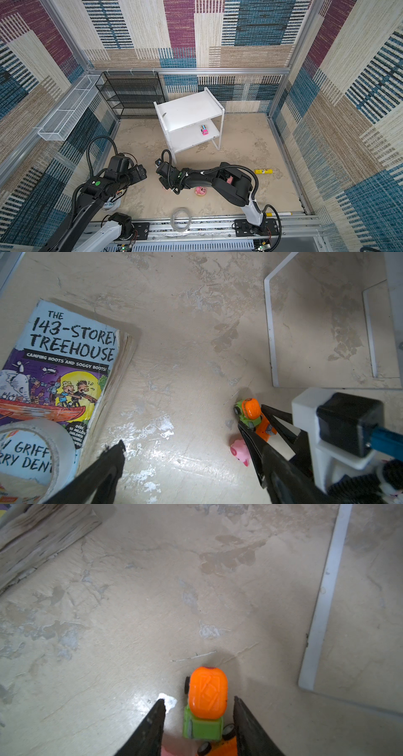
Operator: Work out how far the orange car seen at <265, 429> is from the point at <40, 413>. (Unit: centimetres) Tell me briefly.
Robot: Approximately 32.0 centimetres.
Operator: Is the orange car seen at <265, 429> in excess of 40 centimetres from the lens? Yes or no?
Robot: No
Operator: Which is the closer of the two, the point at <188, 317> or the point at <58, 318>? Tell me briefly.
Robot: It's the point at <58, 318>.
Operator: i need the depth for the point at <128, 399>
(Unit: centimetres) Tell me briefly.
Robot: Looks like 21.8 centimetres.
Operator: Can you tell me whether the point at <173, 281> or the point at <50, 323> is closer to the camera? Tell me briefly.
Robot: It looks like the point at <50, 323> is nearer.
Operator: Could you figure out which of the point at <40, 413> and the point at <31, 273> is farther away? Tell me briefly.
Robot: The point at <31, 273>, it's more distant.
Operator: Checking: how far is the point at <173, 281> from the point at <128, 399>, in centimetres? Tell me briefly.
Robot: The distance is about 20.1 centimetres.
